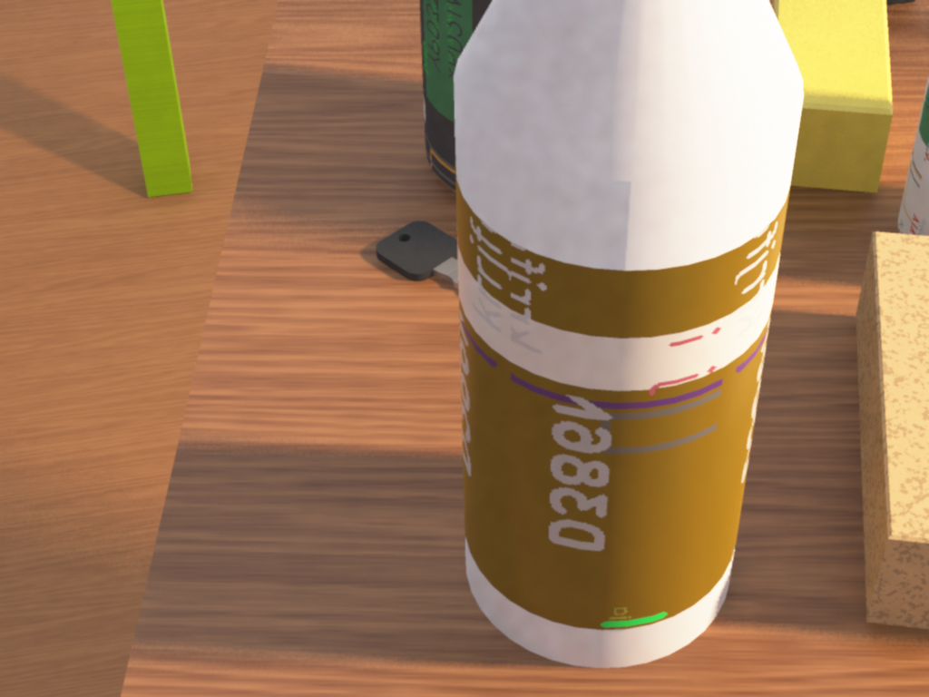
Q: i need the depth for the block at 840,91
Measure in inches. Roughly is fine. Digits only.
A: 20
Q: i need the depth for the key at 420,252
Measure in inches. Roughly is fine. Digits only.
A: 19
Q: i need the depth for pixel 176,188
Measure in inches. Roughly is fine. Digits only.
A: 69
Q: i need the depth for pixel 612,541
Measure in inches. Roughly is fine. Digits only.
A: 14
Q: i need the depth for pixel 193,600
Measure in inches. Roughly is fine. Digits only.
A: 16
Q: i need the depth for pixel 625,332
Measure in inches. Roughly is fine. Digits only.
A: 12
